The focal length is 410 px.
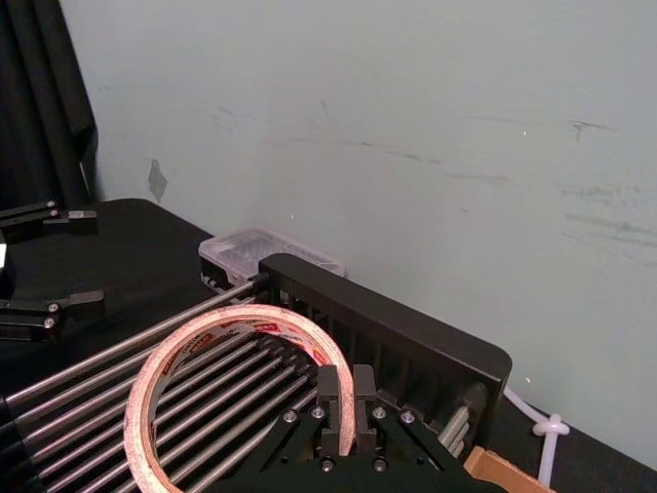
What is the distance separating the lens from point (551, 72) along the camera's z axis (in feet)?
0.845

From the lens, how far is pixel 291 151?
0.452m

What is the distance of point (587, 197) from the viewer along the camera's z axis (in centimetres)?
26.6

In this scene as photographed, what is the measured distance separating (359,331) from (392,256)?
11.5 centimetres

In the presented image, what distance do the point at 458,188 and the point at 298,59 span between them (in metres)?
0.211

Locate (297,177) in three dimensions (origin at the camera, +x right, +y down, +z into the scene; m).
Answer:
(-0.038, -0.085, 0.459)

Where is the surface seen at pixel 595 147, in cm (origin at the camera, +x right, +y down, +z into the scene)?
(16.8, -6.7, 25.4)

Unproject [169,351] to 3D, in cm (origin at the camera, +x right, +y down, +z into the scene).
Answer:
(-7.1, 4.4, 17.6)

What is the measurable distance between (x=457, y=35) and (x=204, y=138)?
0.383m

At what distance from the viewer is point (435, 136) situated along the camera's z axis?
0.327 meters

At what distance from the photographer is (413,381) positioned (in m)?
0.287

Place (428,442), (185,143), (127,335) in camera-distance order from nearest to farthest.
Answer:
(428,442) < (127,335) < (185,143)

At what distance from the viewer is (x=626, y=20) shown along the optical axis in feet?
0.740

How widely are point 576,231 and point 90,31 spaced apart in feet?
2.721

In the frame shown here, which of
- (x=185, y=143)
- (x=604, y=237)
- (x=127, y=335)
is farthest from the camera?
(x=185, y=143)

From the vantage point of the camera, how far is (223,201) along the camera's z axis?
581 millimetres

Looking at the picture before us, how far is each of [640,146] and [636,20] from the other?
0.226 ft

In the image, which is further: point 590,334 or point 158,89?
point 158,89

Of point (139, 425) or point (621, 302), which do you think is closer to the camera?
point (139, 425)

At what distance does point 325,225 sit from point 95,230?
0.226 meters

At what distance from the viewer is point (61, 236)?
604 mm

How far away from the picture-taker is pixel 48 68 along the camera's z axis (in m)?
0.774

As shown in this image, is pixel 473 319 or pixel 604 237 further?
pixel 473 319
